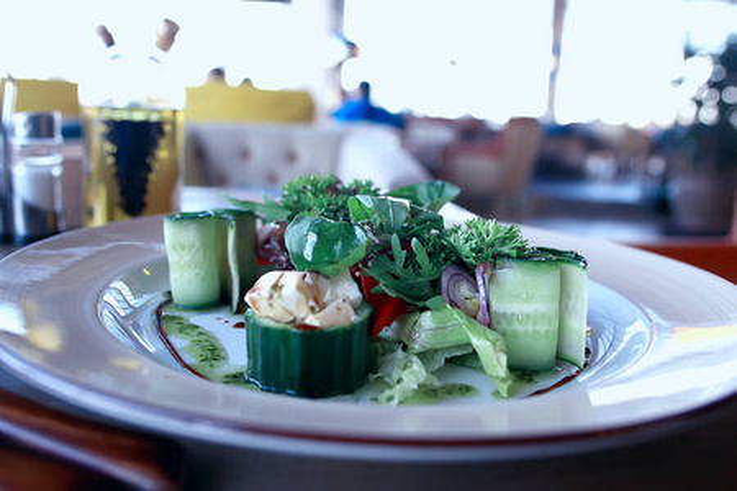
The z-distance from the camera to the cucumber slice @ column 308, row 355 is 31.0 cm.
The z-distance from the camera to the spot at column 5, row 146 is 50.3 cm.
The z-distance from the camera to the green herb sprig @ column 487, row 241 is 34.4 cm.
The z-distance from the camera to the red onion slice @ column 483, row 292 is 34.5 cm.
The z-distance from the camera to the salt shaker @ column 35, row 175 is 49.0 cm.
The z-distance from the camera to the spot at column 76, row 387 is 25.2 cm.
